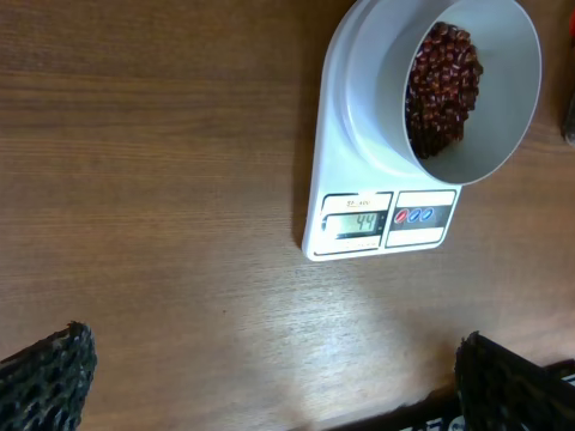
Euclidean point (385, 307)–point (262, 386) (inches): 5.7
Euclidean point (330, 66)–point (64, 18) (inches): 6.6
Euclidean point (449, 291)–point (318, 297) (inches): 6.7
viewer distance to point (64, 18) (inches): 8.7
